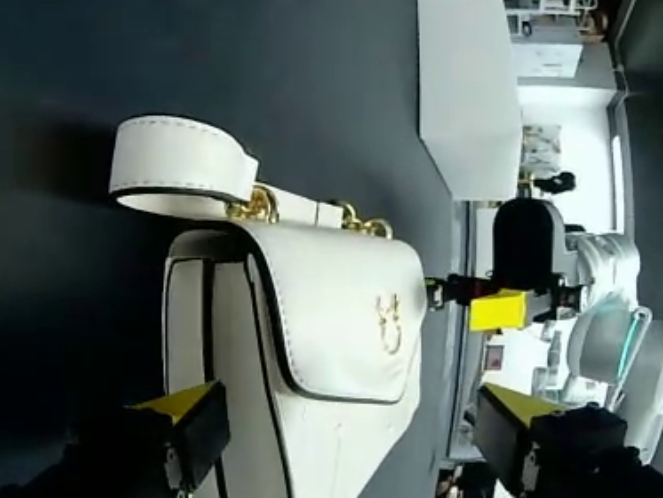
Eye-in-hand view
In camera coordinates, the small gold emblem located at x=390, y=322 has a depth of 0.206 metres.
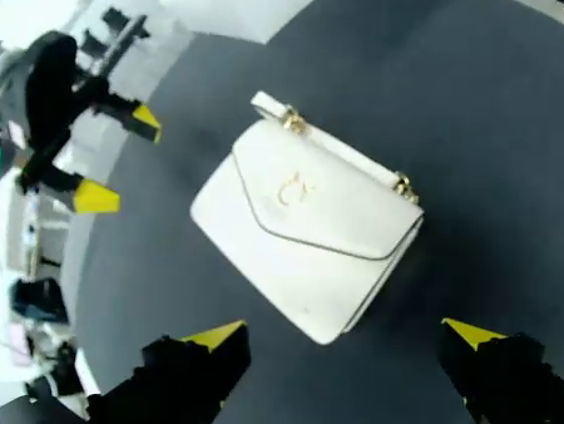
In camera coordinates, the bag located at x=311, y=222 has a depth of 0.211 metres.
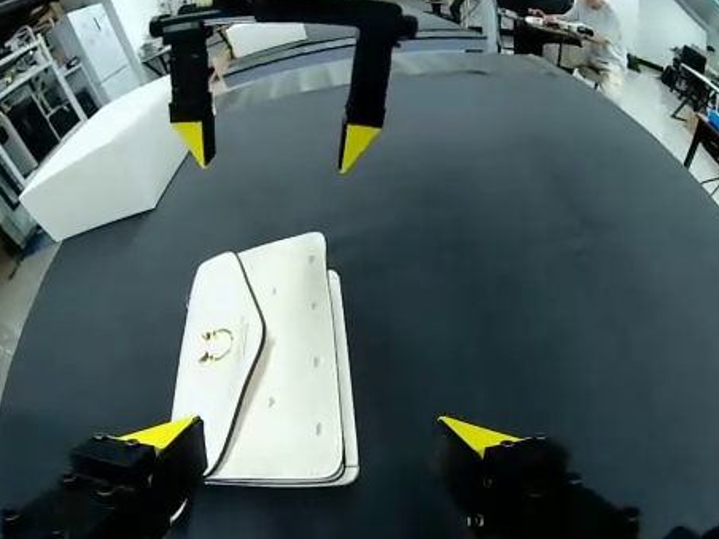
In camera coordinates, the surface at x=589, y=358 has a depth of 0.251 metres.
